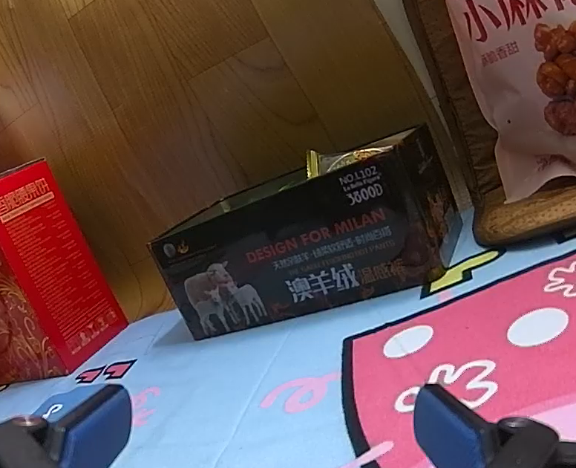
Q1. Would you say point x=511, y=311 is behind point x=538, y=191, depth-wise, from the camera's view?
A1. no

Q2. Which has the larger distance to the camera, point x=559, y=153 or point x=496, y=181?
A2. point x=496, y=181

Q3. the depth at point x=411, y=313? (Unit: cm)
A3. roughly 30.1 cm

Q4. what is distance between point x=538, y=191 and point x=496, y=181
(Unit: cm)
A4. roughly 6.3 cm

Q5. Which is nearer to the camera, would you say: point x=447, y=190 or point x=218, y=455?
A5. point x=218, y=455

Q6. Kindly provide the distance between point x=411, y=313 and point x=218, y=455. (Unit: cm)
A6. roughly 13.0 cm

